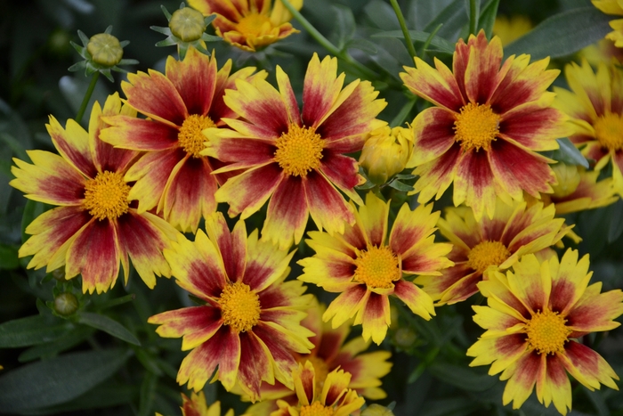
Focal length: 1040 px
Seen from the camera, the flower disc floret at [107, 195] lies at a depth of 29.0 centimetres.
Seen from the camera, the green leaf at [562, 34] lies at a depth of 32.3 centimetres.
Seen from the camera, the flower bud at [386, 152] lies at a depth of 26.8 centimetres.
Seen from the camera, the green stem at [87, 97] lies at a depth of 29.4 centimetres.
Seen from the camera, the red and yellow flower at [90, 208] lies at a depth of 29.1 centimetres.
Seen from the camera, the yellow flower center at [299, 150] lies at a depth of 28.1 centimetres.
